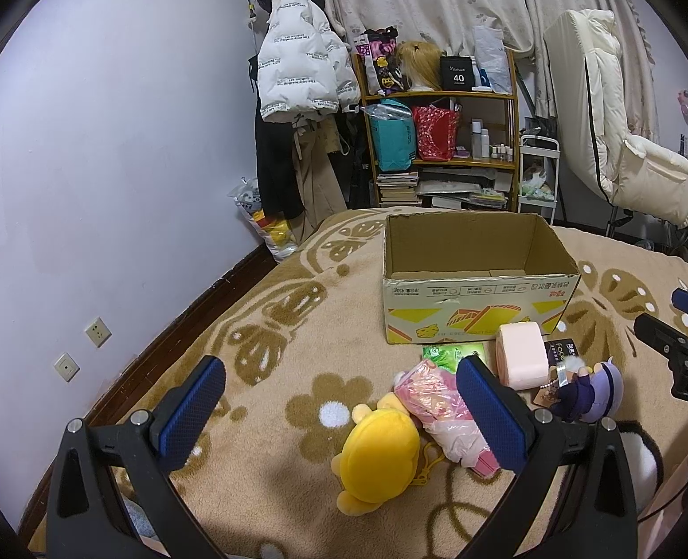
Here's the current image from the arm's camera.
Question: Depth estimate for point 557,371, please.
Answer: ~21.3 centimeters

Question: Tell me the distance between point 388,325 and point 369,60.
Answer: ~114.1 centimeters

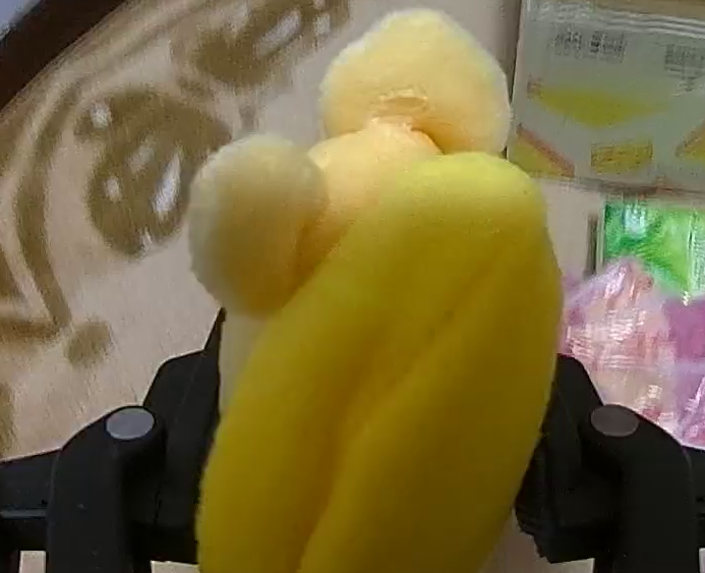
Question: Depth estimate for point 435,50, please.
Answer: ~8.0 centimeters

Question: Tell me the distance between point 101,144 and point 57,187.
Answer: ~3.6 centimeters

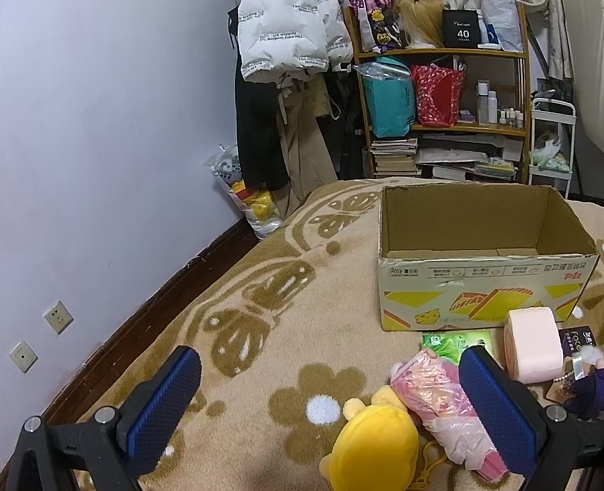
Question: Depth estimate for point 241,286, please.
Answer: ~48.2 centimeters

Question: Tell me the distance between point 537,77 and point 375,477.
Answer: ~157.8 centimeters

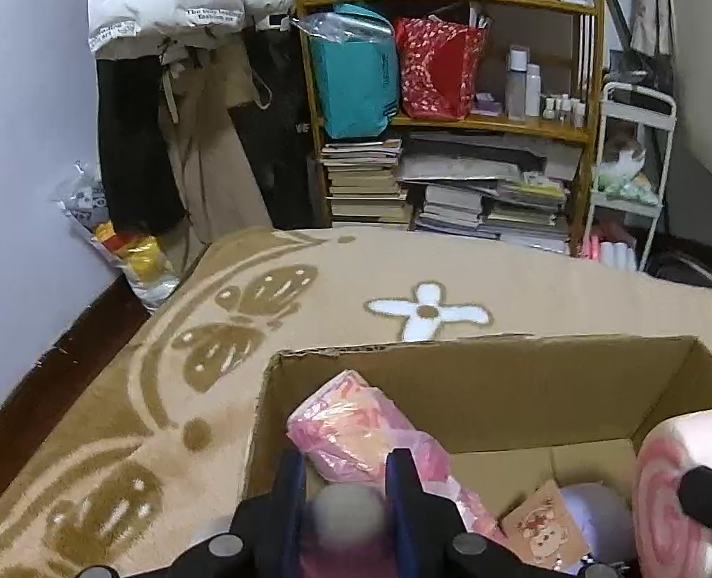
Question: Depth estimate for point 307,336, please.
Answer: ~39.0 centimeters

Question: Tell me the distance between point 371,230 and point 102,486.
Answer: ~42.7 centimeters

